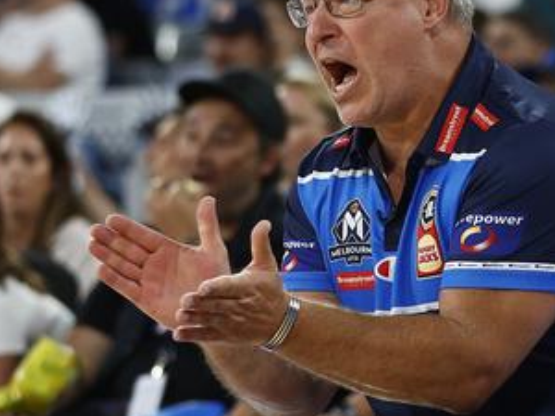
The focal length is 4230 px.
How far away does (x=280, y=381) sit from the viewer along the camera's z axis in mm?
8038

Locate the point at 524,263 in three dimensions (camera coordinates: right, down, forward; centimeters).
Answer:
(43, 10, 734)

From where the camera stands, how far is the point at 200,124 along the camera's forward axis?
1264 cm

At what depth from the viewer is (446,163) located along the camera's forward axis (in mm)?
7742

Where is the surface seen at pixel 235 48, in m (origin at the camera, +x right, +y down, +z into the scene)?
(-0.17, -0.65, 17.34)

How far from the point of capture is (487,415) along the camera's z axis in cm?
769

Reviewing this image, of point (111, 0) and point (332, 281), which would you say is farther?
point (111, 0)

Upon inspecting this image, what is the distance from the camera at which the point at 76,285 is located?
1390 cm

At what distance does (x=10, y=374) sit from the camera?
12.7 m

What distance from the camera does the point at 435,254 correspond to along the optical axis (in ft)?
25.2

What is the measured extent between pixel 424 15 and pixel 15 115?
7067 millimetres

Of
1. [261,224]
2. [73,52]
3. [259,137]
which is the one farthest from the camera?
[73,52]

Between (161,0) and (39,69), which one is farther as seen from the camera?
(161,0)

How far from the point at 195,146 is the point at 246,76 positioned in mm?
327

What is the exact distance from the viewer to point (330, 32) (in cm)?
777

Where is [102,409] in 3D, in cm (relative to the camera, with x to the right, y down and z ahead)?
(-52, 60, 1271)

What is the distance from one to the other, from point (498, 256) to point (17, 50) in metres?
14.7

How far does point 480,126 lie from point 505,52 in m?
8.87

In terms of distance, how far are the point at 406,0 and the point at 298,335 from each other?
0.99 meters

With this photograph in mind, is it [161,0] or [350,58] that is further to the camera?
[161,0]

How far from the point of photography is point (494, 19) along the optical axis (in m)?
17.0

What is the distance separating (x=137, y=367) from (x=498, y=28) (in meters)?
4.33

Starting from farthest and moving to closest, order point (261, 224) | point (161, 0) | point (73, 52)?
1. point (161, 0)
2. point (73, 52)
3. point (261, 224)
